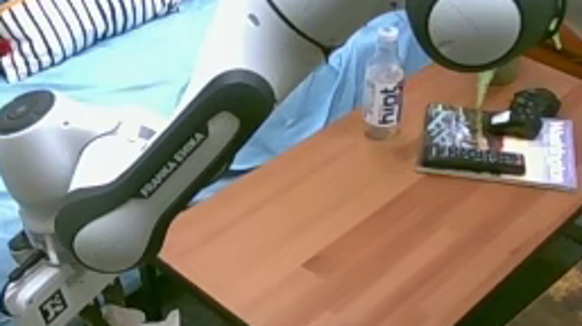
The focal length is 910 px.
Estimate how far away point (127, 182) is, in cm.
80.1
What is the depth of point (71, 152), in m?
0.887
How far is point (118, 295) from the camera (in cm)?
105.6
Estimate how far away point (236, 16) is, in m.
0.779
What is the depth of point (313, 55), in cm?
79.6
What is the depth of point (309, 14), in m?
0.762
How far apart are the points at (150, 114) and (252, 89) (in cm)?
18.4
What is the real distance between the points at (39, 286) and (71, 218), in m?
0.157
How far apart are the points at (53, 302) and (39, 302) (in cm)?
2.2
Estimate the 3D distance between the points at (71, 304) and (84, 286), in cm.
2.4
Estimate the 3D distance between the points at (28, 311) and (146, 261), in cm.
18.0
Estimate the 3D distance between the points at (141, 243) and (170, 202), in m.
0.049
